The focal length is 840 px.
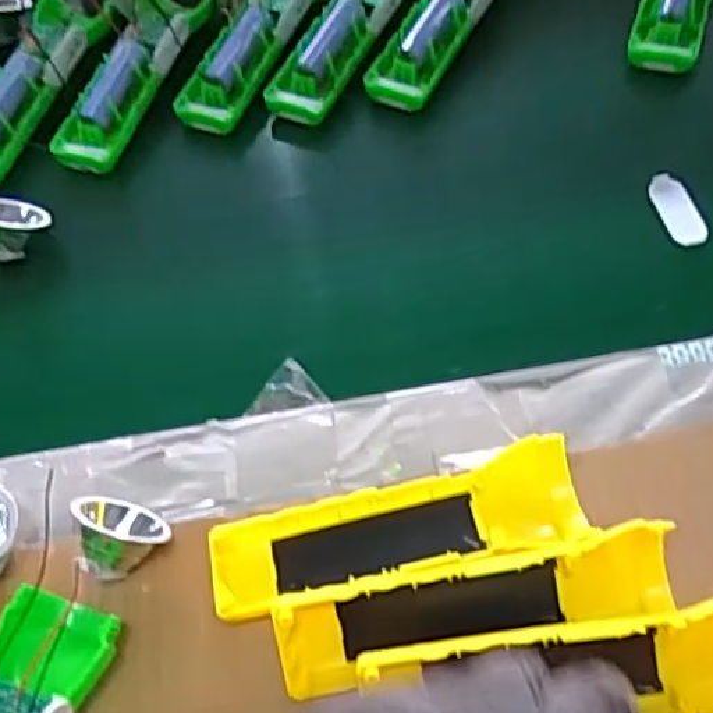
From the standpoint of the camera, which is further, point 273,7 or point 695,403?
point 273,7

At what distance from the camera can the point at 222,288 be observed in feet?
1.908

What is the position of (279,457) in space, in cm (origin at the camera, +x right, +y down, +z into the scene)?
(-3.8, 5.0, 41.1)

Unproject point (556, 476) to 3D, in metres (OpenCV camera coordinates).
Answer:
(0.090, 0.054, 0.373)

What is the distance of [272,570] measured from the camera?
367 mm

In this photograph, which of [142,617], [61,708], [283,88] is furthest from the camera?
[283,88]

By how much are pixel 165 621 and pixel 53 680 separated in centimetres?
5.4

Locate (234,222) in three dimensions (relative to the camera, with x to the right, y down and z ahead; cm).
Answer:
(-8.3, -9.0, 57.5)

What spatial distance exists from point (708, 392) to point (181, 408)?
1.138ft

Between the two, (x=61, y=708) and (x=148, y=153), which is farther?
(x=148, y=153)

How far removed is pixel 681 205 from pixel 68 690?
0.407 m

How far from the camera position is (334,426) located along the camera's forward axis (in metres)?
0.417

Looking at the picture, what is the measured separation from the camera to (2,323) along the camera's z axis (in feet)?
1.743

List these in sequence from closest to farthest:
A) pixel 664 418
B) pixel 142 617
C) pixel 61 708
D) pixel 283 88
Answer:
1. pixel 61 708
2. pixel 142 617
3. pixel 664 418
4. pixel 283 88

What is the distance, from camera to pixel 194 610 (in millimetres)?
367

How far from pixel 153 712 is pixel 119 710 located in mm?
15

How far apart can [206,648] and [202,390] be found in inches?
10.22

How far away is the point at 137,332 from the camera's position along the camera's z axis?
57.0 cm

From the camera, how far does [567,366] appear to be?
1.403 feet

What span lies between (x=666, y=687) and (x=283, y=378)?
0.764 ft

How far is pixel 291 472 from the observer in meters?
0.407

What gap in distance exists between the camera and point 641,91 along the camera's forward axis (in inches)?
22.80

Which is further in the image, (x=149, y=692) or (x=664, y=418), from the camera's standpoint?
(x=664, y=418)
